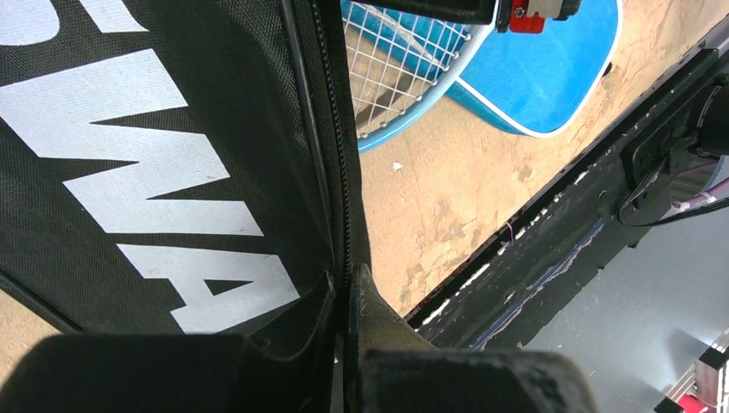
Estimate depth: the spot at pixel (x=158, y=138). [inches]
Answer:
5.8 inches
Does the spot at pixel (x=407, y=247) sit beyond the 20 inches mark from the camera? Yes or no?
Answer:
no
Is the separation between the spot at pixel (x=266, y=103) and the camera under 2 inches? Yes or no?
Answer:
no
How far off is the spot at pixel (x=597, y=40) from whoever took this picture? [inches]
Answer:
8.6 inches
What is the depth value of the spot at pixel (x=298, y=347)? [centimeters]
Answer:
7.1 centimeters
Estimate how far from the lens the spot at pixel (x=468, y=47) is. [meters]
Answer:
0.185 meters
